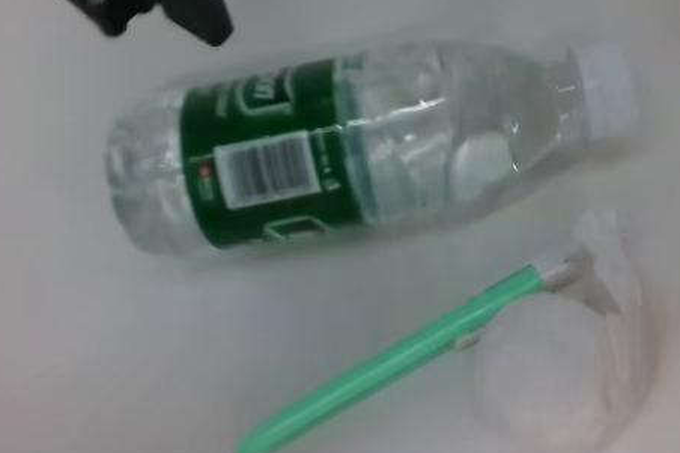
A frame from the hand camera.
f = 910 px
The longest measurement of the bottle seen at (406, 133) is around 6.8 in.
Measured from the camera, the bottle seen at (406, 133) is 11.5 in away.
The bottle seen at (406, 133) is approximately 2.3 in in width.
